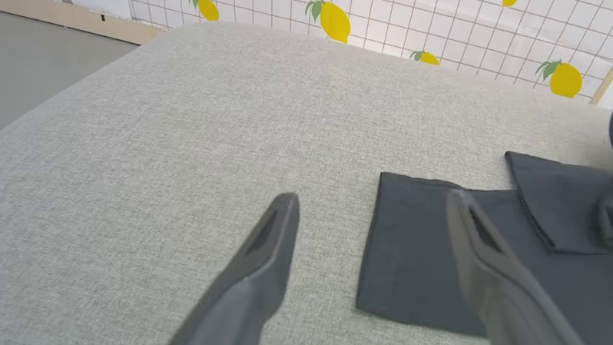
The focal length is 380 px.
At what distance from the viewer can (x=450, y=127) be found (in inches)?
11.97

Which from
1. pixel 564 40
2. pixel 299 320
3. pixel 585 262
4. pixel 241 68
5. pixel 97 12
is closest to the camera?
pixel 299 320

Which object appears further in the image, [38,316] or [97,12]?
[97,12]

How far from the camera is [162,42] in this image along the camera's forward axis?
0.419 m

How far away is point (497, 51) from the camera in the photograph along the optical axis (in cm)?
82.3

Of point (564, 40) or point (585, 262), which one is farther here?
point (564, 40)

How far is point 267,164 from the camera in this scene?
258mm

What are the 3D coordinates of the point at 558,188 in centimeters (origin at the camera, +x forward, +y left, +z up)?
(24.1, -17.7, -1.1)

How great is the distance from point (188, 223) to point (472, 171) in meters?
0.193

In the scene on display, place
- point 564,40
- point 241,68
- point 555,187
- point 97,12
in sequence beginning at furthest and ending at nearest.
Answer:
1. point 97,12
2. point 564,40
3. point 241,68
4. point 555,187

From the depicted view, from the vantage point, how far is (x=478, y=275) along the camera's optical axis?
7.5cm

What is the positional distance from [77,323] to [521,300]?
192 mm

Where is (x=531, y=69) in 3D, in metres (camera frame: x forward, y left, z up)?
(0.822, -0.531, 0.247)

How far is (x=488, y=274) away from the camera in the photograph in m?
0.071

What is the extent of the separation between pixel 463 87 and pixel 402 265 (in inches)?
9.95

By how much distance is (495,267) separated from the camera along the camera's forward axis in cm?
7.1

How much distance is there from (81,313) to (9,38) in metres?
1.209

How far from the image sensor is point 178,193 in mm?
239

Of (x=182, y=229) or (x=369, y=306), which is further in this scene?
(x=182, y=229)

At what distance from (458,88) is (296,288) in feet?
0.925

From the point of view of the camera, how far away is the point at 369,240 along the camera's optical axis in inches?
8.31

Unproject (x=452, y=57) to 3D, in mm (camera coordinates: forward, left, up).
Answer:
(863, -350, 279)

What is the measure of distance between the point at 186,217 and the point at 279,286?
0.496ft
